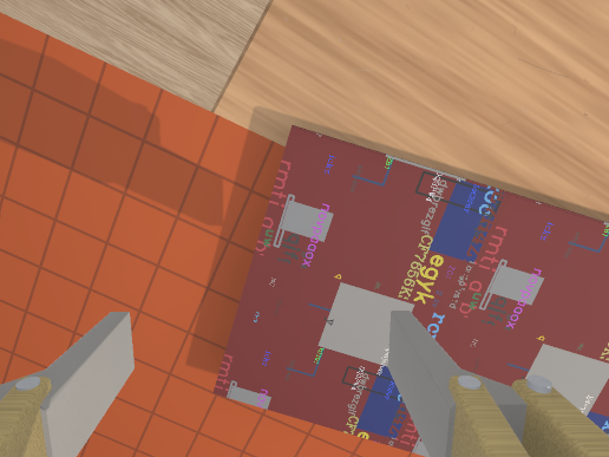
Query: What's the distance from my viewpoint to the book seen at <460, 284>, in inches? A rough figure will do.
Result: Roughly 7 in
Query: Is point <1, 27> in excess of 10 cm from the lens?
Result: Yes
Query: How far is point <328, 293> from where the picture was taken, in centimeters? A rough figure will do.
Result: Roughly 19 cm
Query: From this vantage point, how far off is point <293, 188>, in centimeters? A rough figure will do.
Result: Roughly 18 cm
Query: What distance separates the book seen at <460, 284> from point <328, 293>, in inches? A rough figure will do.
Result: Roughly 2 in
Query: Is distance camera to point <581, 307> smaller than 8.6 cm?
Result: No
